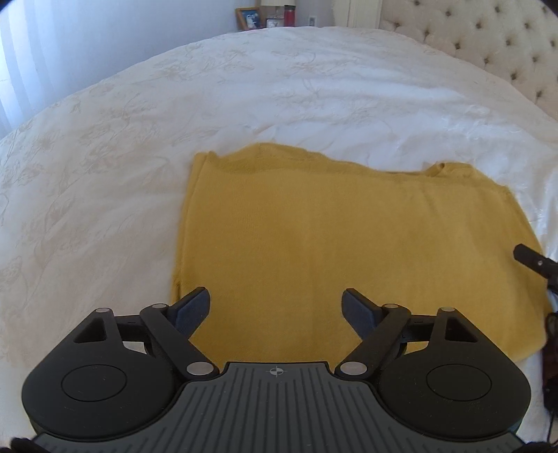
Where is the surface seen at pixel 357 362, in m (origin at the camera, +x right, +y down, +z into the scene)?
(0.023, 0.036, 0.063)

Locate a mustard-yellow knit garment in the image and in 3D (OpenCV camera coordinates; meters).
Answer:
(349, 237), at (0.057, 0.004, 0.194)

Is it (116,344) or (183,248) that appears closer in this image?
(116,344)

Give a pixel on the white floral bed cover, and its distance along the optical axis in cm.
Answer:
[174,122], 29.3 cm

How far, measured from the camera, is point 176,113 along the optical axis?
0.305 meters

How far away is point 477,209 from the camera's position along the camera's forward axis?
222 millimetres

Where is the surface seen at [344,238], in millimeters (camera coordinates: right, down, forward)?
(52, 5, 194)

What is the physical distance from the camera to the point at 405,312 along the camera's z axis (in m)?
0.089

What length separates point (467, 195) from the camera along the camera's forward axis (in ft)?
0.770

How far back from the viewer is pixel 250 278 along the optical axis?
0.556ft

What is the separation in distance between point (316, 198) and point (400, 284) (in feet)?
0.327

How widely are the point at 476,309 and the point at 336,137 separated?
0.235 meters

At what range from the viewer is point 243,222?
0.198 meters

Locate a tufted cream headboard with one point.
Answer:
(488, 38)

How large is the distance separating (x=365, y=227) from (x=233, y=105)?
0.795 ft

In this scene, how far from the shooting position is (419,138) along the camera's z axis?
0.988 ft

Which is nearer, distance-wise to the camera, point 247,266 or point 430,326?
point 430,326

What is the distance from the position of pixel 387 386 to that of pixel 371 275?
129 mm

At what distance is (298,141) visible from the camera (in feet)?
0.903

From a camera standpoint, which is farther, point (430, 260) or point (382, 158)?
point (382, 158)
